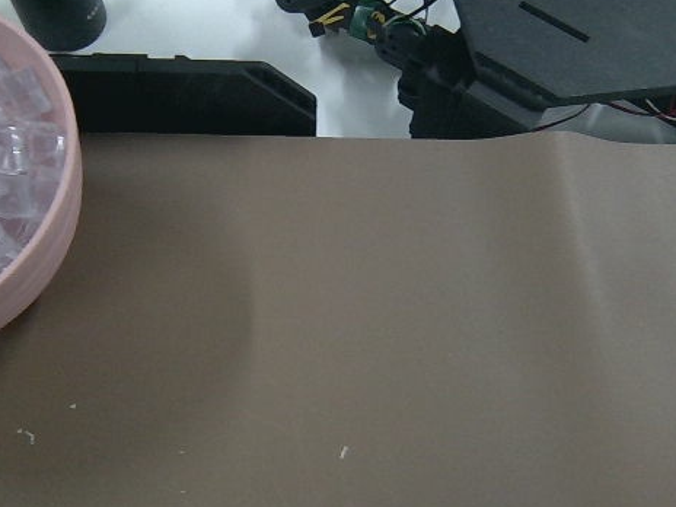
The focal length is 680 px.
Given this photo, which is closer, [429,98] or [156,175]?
[156,175]

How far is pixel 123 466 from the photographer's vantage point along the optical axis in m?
0.35

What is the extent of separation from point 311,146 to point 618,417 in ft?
0.81

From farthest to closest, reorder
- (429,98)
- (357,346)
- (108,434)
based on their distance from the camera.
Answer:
(429,98)
(357,346)
(108,434)

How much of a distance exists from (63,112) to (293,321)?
0.535 feet

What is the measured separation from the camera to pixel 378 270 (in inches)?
16.02

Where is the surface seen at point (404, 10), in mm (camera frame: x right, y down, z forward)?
(57, -210, 597)

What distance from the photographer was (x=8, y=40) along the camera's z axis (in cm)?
35.6

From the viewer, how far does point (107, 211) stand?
413 millimetres

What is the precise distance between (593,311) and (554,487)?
10.8 cm

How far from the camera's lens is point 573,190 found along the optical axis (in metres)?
0.44

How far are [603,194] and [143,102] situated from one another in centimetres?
29.7

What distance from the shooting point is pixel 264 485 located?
1.149 ft

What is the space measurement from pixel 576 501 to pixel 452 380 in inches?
3.57

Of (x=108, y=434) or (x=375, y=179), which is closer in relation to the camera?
(x=108, y=434)

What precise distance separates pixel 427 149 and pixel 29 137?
0.776 ft

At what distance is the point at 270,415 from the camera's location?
366mm

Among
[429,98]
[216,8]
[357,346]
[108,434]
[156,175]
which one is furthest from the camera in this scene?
[216,8]

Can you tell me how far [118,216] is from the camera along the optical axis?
412 mm

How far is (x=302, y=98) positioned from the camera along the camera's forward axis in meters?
0.43

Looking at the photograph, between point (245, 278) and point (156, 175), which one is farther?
point (156, 175)

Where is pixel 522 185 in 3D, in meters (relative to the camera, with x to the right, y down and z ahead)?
(0.119, -0.043, 0.438)

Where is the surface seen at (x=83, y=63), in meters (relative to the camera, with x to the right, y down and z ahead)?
(-0.149, -0.111, 0.403)
